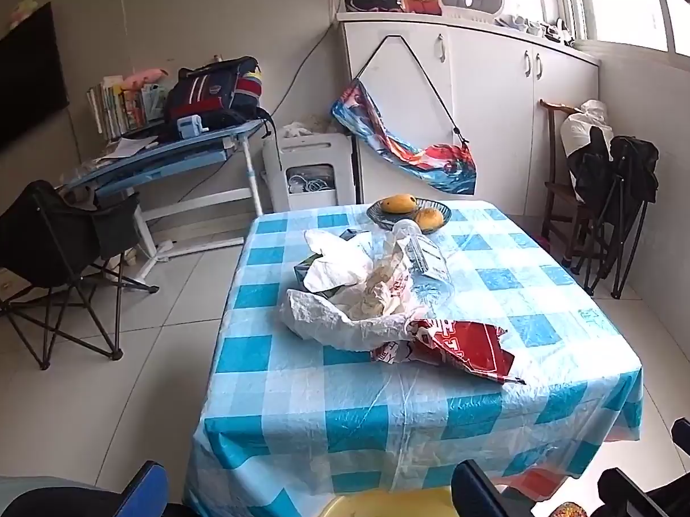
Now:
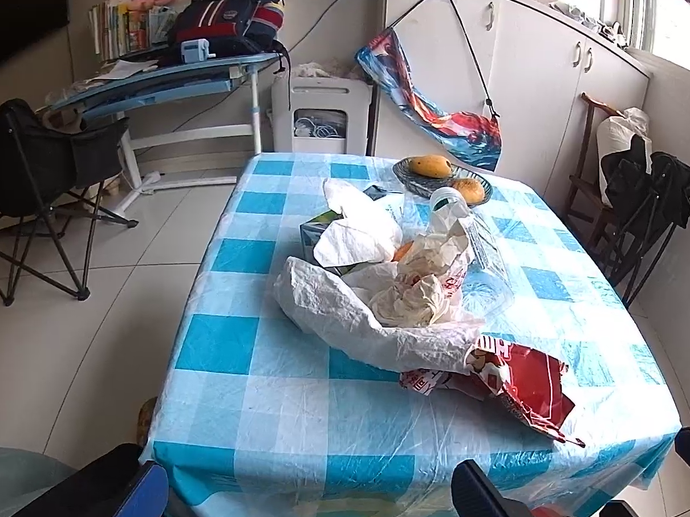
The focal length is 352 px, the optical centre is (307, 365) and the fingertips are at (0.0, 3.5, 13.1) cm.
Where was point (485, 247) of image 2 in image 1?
[427, 258]
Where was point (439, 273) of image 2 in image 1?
[387, 280]
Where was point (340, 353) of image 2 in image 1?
[330, 348]
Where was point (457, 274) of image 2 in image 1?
[399, 278]
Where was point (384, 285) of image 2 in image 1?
[358, 299]
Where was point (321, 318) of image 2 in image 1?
[312, 324]
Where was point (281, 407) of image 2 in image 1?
[291, 387]
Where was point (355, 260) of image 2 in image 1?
[334, 284]
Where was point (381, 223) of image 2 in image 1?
[354, 256]
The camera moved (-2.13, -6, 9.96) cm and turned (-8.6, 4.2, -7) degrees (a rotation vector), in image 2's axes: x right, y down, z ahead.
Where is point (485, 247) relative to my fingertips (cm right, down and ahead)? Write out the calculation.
Match in image 1: (427, 258)
Lens distortion: too large to triangulate
Depth by eye ≈ 24.6 cm
Right of the camera ≈ 14.3 cm
Down from the camera ≈ -9.5 cm
From the fingertips = (right, down, depth) − fingertips = (14.3, -9.5, 24.6) − (0.0, 3.5, 13.1) = (14.3, -13.0, 11.5) cm
Is that point where the fingertips would close? no
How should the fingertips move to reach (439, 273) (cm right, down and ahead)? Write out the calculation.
Match in image 1: (387, 280)
Lens distortion: too large to triangulate
Depth by eye ≈ 21.2 cm
Right of the camera ≈ 8.6 cm
Down from the camera ≈ -6.0 cm
From the fingertips = (right, down, depth) − fingertips = (8.6, -6.0, 21.2) − (0.0, 3.5, 13.1) = (8.6, -9.5, 8.1) cm
Is that point where the fingertips would close? no
